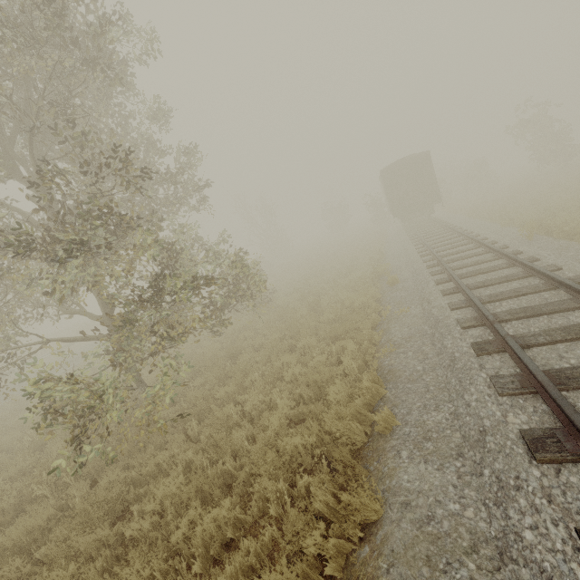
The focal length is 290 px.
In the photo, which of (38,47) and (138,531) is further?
(38,47)

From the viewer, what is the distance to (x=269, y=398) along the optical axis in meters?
6.50

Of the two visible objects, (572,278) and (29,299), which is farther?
(29,299)

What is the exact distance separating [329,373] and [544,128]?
3088cm

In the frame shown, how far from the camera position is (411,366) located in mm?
5355

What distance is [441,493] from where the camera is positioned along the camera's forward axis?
304cm

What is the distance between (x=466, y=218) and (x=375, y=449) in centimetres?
1871

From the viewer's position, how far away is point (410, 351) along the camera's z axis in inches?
232

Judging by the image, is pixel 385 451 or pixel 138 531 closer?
pixel 385 451

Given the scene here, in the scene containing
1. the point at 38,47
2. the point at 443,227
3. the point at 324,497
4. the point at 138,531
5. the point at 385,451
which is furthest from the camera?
the point at 443,227

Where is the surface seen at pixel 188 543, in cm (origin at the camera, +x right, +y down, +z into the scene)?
(-143, 359, 411)

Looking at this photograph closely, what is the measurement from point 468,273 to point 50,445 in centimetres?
1278

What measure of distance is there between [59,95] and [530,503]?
31.0 feet

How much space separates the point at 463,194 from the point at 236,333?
33.0 metres

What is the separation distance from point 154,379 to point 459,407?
9606 mm

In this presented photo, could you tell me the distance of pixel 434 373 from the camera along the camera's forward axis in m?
4.93

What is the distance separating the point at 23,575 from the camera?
4.14 meters

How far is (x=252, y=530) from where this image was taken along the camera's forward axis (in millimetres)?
3990

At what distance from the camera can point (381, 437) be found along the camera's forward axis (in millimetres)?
4195

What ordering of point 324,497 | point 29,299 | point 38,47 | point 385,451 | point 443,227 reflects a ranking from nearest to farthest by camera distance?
point 324,497 → point 385,451 → point 38,47 → point 29,299 → point 443,227

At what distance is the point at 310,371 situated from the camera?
6.80 meters

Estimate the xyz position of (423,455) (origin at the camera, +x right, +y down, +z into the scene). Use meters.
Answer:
(1.63, 2.01, 3.53)
